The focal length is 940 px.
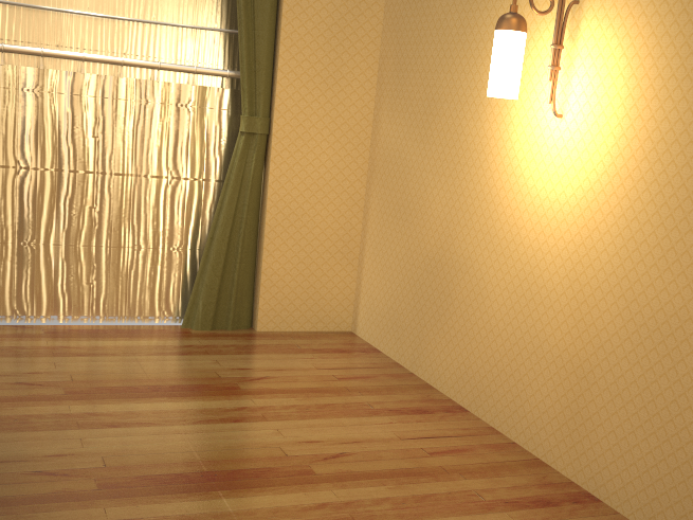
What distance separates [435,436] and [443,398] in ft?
1.71

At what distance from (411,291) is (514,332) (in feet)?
3.10

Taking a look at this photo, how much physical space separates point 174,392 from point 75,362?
0.57 meters

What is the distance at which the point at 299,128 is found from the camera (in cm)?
494

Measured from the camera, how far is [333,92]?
4975mm

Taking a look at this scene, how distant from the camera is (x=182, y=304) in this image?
199 inches

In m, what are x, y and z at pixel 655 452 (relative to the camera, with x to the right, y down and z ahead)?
(0.99, 0.62, 2.95)

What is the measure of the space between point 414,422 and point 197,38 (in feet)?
7.65

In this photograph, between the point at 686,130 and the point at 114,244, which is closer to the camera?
the point at 686,130

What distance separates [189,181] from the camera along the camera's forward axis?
4960mm

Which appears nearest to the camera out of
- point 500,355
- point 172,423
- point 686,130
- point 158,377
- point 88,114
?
point 686,130

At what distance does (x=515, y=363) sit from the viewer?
3.72m

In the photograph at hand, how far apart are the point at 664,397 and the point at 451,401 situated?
1.35 m

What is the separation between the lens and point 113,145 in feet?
15.7

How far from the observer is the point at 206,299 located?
4.94 meters

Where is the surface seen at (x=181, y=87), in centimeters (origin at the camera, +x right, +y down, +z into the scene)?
(-84, -88, 487)

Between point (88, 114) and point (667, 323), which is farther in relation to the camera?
point (88, 114)

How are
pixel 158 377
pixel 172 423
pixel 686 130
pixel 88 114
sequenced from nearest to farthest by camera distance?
pixel 686 130 < pixel 172 423 < pixel 158 377 < pixel 88 114

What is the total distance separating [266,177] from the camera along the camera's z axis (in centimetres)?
498

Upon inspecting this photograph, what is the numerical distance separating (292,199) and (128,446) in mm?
2032

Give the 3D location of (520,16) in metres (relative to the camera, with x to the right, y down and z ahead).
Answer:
(0.61, -0.85, 3.31)

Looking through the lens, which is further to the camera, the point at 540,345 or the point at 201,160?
the point at 201,160

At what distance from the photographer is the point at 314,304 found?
5.16 metres
